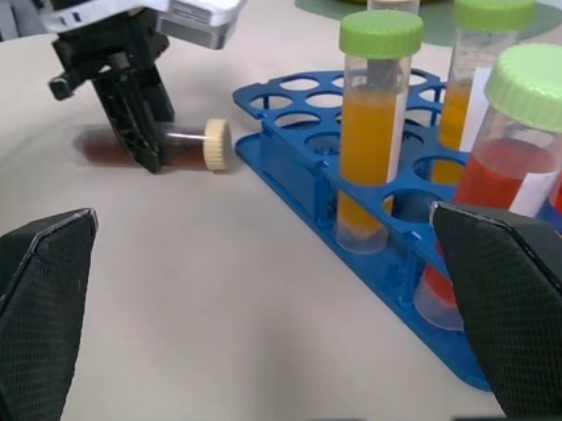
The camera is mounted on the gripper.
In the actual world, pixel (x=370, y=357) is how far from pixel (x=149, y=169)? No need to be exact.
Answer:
About 0.20m.
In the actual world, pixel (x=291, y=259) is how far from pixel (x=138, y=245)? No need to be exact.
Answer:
About 0.08m.
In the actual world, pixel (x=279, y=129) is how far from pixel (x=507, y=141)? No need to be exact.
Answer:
About 0.15m.
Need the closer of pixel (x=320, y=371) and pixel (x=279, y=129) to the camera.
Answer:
Pixel (x=320, y=371) is closest.
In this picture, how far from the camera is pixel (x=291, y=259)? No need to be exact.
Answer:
Estimated at 0.27m.
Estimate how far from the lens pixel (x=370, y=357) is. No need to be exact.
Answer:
0.22m.
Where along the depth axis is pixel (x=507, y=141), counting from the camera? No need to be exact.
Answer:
Depth: 0.17m.
